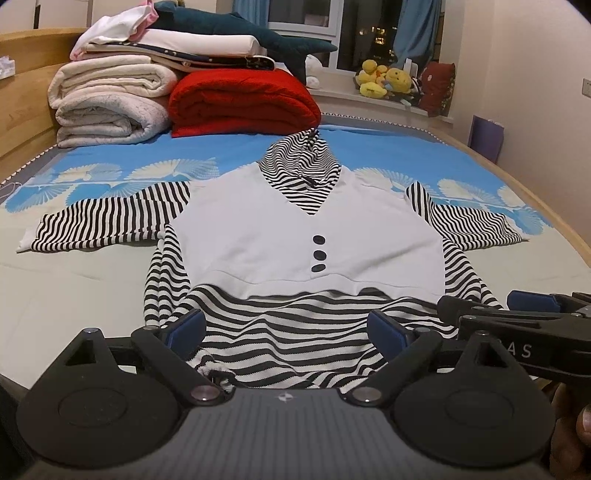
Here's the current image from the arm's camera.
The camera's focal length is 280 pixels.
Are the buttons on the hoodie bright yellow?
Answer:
No, they're black.
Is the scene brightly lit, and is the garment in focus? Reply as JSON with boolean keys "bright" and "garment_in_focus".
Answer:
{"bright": true, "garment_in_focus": true}
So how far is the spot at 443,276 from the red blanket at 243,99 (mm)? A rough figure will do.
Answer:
833 mm
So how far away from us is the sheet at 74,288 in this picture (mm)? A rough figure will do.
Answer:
310 mm
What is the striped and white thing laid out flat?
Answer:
A hooded top
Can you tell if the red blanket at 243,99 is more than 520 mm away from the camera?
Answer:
Yep
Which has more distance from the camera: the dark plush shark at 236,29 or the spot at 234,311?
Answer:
The dark plush shark at 236,29
